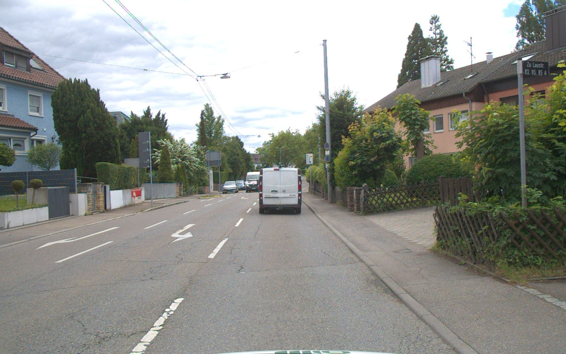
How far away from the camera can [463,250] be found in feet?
26.8

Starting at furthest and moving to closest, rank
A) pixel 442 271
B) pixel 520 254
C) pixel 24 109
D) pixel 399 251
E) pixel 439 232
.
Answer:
pixel 24 109
pixel 399 251
pixel 439 232
pixel 442 271
pixel 520 254

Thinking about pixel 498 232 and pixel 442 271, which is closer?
pixel 498 232

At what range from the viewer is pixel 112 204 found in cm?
2517

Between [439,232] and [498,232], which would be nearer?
[498,232]

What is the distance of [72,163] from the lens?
2871cm

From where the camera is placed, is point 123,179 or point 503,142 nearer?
point 503,142

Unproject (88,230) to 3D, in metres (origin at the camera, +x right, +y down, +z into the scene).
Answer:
(-6.62, 1.79, 15.82)

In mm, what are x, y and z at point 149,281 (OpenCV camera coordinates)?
(-2092, 1550, 7188)

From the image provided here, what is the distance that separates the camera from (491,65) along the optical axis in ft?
107

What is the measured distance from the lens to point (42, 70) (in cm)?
3334

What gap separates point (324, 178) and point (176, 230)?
16597 mm

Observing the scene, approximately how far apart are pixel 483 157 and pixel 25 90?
30.4 m

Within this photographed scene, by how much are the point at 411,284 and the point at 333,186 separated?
64.1ft

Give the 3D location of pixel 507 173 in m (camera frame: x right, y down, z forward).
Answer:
(3.52, -0.01, 7.63)

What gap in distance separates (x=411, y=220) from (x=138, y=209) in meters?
16.6

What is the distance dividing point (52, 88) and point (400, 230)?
27571mm

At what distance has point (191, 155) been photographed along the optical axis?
48.3m

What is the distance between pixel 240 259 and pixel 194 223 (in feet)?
25.1

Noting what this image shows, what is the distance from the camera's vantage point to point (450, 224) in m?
8.77

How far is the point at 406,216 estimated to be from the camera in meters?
15.6

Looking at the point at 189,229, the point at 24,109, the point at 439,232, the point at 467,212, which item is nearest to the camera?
the point at 467,212

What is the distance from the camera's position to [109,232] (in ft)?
48.5
